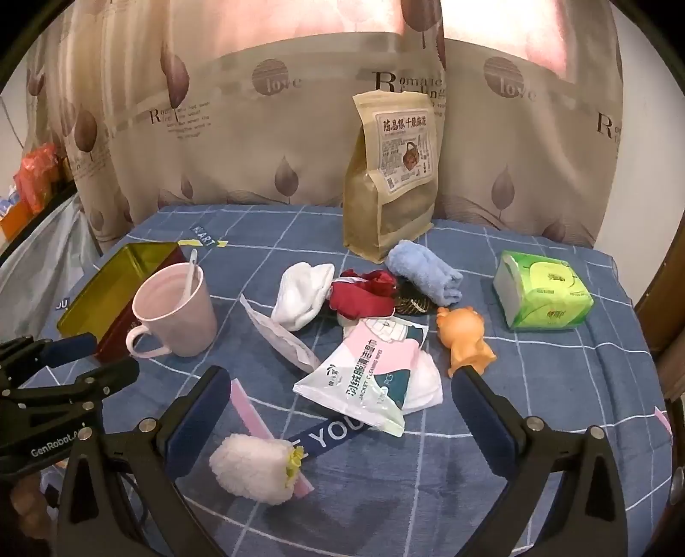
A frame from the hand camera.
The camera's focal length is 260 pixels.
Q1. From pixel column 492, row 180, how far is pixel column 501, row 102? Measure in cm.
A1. 16.1 cm

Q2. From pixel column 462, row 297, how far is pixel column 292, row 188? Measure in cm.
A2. 40.9 cm

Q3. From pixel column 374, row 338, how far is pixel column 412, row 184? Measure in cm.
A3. 26.2 cm

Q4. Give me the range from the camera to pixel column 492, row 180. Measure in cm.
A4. 41.6 cm

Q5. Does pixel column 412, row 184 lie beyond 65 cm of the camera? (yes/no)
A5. no

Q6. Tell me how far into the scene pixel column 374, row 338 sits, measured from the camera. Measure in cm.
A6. 23.1 cm

